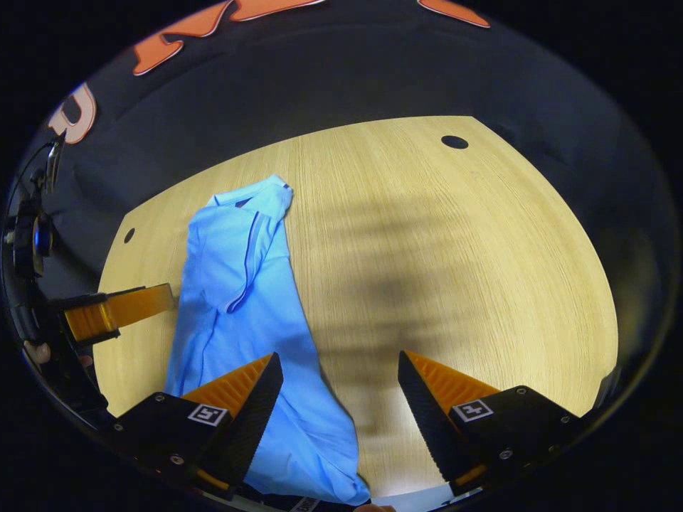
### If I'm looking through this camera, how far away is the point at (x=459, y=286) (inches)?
8.5

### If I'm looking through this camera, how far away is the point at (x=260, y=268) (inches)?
10.8

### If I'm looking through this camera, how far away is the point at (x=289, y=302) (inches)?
9.6

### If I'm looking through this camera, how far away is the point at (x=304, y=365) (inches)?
7.9

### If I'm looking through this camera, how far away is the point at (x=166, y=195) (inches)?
18.8

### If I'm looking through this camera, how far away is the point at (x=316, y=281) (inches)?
10.1

